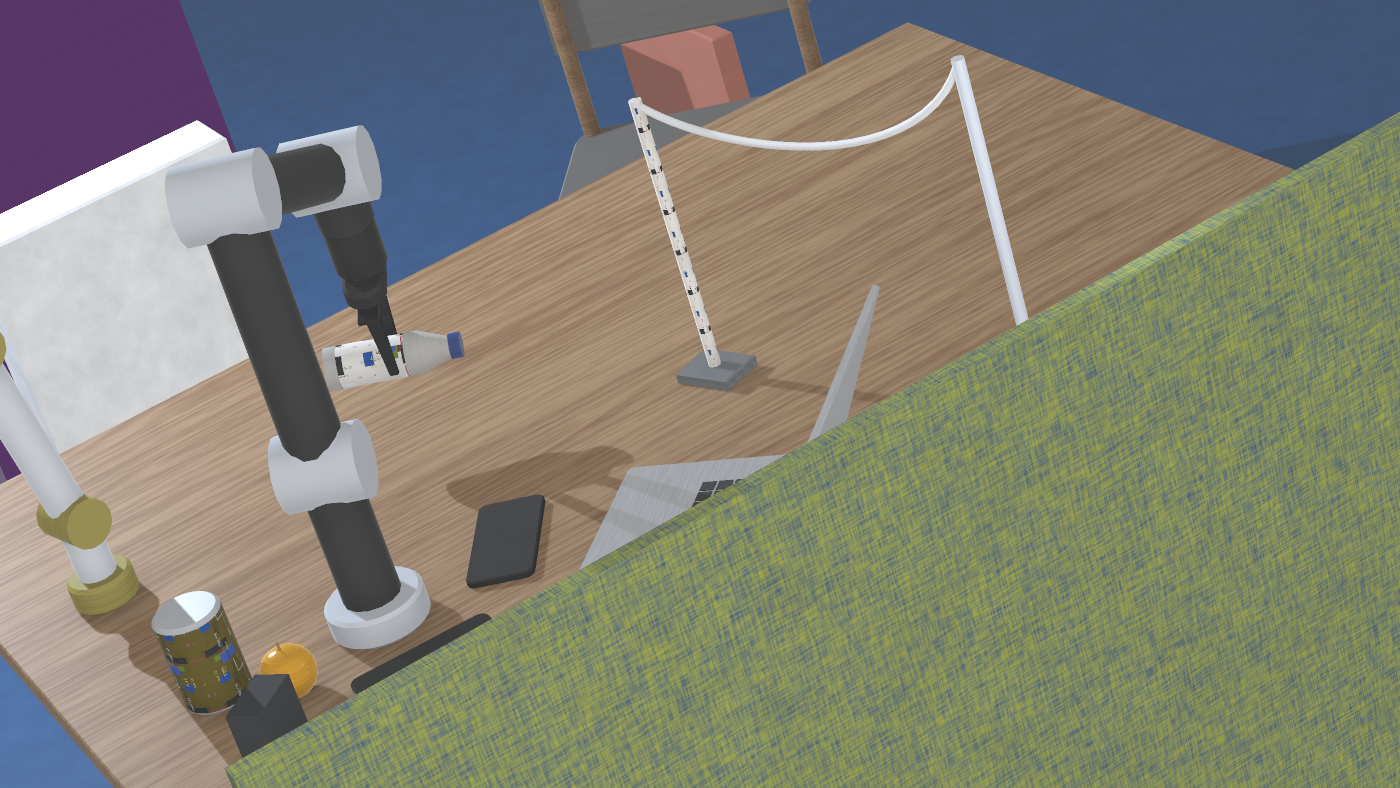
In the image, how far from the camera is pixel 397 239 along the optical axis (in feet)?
19.807

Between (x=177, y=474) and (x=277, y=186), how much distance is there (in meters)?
0.710

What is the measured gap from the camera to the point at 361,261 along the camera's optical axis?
341.1 centimetres

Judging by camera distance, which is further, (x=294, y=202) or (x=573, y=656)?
(x=294, y=202)

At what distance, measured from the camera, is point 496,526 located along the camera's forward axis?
338.3 centimetres

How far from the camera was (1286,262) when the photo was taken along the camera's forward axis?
2895mm

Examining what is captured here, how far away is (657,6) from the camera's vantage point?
4945 mm

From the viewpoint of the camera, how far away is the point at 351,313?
12.951ft

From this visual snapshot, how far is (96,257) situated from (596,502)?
123.3 centimetres

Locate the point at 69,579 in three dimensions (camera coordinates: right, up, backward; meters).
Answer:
(-0.700, -0.206, -3.477)

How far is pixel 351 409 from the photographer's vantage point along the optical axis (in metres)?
3.724

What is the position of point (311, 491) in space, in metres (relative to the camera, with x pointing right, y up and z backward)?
(-0.393, -0.099, -3.168)

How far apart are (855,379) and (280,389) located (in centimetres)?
59.3

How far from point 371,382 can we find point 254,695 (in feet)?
1.805

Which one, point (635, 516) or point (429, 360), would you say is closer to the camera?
point (635, 516)

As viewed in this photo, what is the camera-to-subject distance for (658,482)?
3.364m

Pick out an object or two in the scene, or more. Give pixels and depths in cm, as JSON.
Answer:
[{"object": "can", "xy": [201, 652], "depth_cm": 318.4}, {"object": "phone", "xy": [506, 541], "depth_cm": 335.0}]

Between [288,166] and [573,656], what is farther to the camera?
[288,166]
